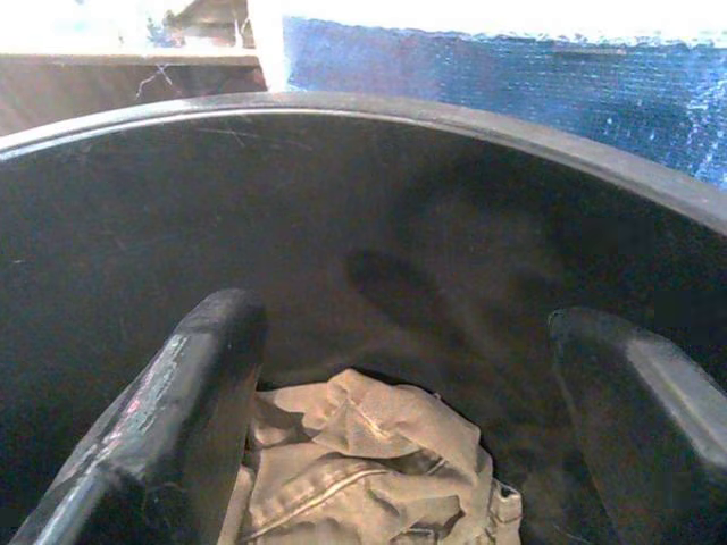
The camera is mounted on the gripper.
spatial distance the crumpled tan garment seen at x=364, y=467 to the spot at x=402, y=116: 16.6 centimetres
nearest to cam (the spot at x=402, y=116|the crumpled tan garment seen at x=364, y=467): the spot at x=402, y=116
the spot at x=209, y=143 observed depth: 15.2 centimetres
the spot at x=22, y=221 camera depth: 17.0 centimetres
